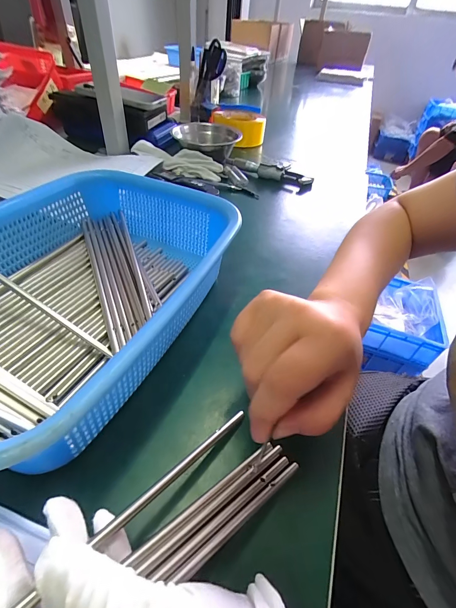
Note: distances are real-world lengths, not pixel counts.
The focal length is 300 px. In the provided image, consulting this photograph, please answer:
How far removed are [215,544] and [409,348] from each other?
898mm

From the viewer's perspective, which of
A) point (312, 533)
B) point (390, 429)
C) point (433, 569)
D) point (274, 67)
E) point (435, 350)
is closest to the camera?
point (312, 533)

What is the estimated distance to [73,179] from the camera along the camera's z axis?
1.076ft

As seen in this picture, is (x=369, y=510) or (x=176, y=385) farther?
(x=369, y=510)

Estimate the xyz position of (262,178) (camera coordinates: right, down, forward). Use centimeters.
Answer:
(6.2, -22.3, 53.8)

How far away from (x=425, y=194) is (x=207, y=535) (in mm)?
330

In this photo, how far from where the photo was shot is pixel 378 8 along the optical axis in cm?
170.5

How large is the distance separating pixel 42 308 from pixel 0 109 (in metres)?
0.478

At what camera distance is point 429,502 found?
248mm

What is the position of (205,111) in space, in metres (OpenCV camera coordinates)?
(-0.049, -0.420, 0.664)

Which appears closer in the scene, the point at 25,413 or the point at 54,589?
the point at 54,589

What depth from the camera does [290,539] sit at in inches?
7.02

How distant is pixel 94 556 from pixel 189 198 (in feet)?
0.961

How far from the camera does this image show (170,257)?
34.9 cm

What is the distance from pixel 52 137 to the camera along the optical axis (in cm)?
52.4

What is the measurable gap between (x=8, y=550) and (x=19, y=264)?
0.825 ft

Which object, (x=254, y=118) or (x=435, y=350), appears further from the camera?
(x=435, y=350)

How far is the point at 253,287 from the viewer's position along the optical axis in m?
0.330

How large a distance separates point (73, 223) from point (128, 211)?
0.062 m

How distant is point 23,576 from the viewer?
0.412 ft

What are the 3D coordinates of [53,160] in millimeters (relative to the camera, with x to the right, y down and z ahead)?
(-295, -244, 516)

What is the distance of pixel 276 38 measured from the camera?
5.699 ft

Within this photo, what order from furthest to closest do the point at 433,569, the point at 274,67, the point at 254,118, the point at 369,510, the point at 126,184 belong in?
the point at 274,67 > the point at 254,118 > the point at 126,184 > the point at 369,510 > the point at 433,569
